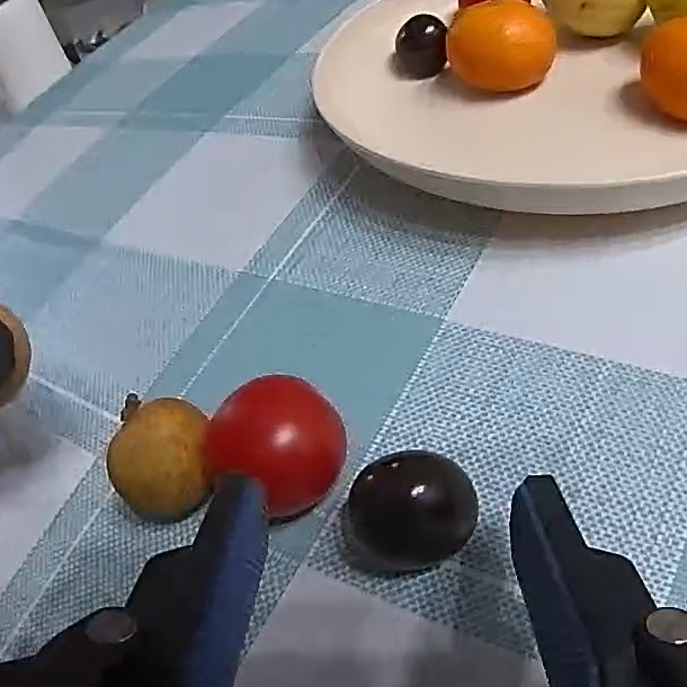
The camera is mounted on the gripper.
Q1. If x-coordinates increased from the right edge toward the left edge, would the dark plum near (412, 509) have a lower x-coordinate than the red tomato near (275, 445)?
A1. yes

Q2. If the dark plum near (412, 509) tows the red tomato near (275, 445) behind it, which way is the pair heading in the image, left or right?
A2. right

